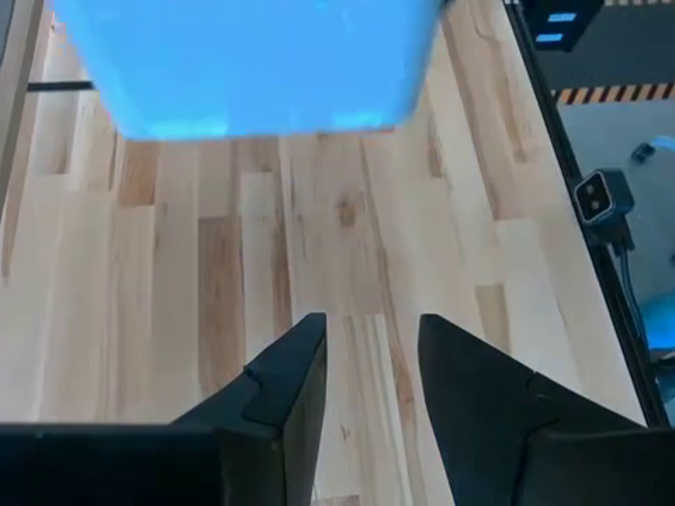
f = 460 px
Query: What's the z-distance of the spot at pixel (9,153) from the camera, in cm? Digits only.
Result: 32.7
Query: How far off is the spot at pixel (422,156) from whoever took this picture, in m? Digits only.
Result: 0.526
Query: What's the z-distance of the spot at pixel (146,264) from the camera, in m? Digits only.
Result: 0.452
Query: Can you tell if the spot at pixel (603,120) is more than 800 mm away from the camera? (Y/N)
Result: Y
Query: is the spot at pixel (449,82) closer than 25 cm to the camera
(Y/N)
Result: N
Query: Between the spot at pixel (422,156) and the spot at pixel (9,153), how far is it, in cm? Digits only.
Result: 39.2
